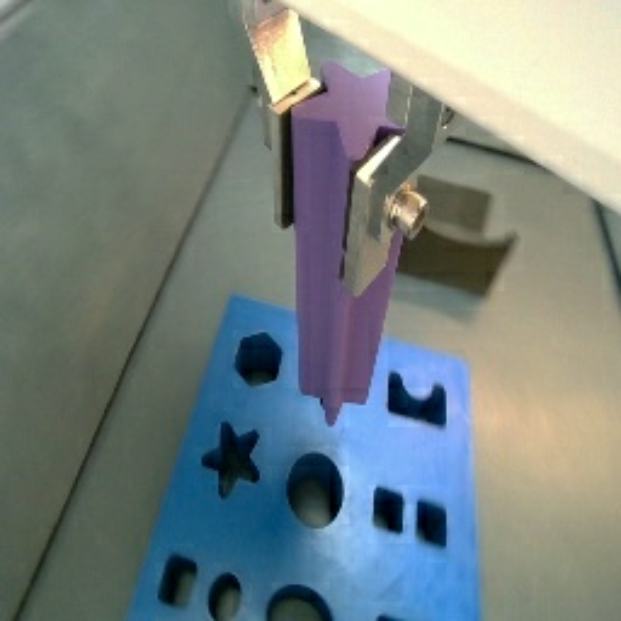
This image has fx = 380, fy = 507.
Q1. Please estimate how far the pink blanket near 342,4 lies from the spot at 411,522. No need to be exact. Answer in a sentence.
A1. I can't answer that: there isn't a pink blanket in the photo.

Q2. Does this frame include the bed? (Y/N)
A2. N.

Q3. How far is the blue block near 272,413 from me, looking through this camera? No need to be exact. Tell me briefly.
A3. 0.32 metres.

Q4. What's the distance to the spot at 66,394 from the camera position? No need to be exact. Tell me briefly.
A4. 0.33 metres from the camera.

